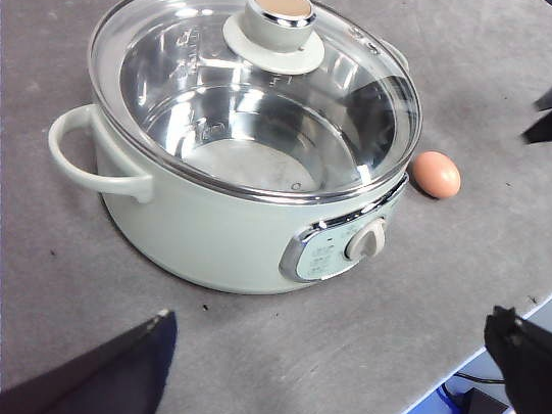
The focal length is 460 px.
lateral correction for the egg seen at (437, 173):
right
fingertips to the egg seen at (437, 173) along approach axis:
38 cm
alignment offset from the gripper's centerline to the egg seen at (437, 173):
right by 11 cm, down by 5 cm
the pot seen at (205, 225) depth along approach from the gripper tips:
16 cm
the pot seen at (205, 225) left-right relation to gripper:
left
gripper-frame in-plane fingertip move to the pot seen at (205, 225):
left by 8 cm, down by 3 cm
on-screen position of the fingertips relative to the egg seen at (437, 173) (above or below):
below
